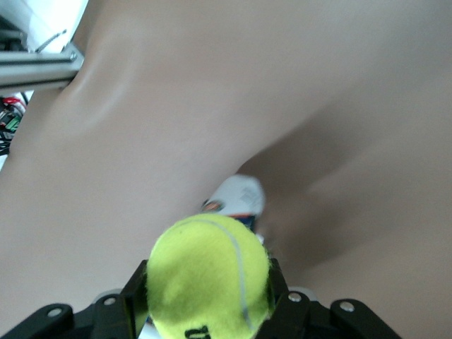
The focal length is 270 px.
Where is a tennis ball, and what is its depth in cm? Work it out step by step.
Location: (209, 264)
Edge pixels: (147, 276), (268, 276)
Apparent size = 268 - 147 = 121 px
Real size ≈ 6.0 cm
Distance = focal length · real size / apparent size = 270 · 6.0 / 121 = 13.4 cm
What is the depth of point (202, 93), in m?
0.40
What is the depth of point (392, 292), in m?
0.44
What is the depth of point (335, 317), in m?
0.10
